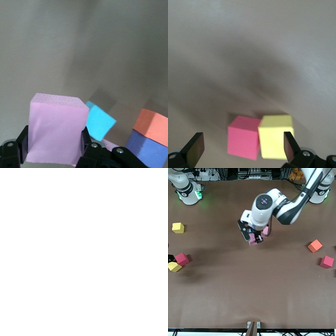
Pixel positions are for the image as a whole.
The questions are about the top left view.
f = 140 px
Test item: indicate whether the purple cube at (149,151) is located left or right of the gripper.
right
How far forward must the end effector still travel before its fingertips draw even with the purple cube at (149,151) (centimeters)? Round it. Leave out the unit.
13
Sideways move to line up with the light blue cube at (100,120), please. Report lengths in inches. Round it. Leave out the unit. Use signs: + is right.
3
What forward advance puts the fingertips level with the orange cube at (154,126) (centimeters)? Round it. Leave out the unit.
13
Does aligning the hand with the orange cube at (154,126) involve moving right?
Yes.
